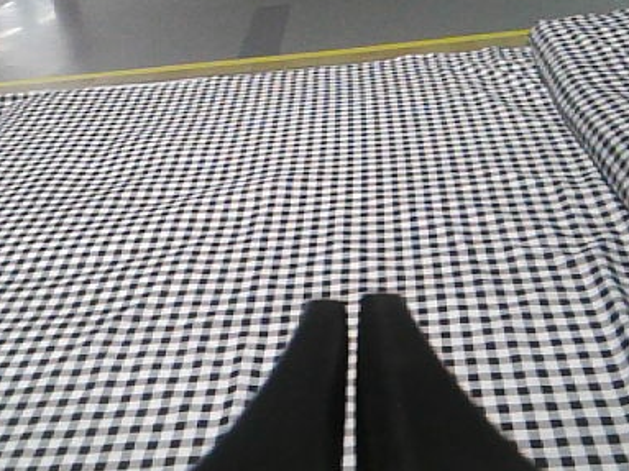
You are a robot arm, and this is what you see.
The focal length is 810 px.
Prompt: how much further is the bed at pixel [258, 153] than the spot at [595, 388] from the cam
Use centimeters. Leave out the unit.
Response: 50.1

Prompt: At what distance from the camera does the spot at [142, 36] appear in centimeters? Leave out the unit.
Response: 343.9

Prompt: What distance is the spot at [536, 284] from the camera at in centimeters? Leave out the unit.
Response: 85.1

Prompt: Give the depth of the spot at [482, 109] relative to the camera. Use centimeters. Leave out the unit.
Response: 123.6

